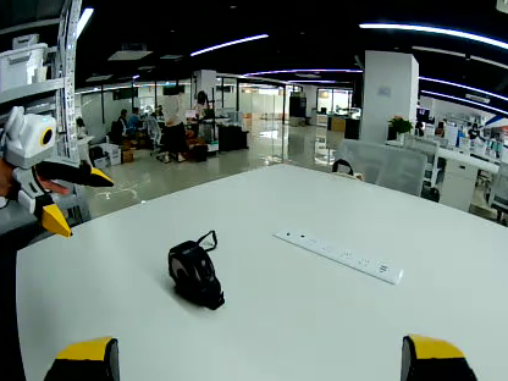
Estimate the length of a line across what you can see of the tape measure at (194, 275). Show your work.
Physical size: about 9.9 cm
Endpoints: (191, 241), (198, 304)
Size in pixels = sqrt((198 - 191)^2 + (304 - 241)^2) = 63 px
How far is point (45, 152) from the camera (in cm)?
27.2
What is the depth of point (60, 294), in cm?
35.9
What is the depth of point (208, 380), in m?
0.26
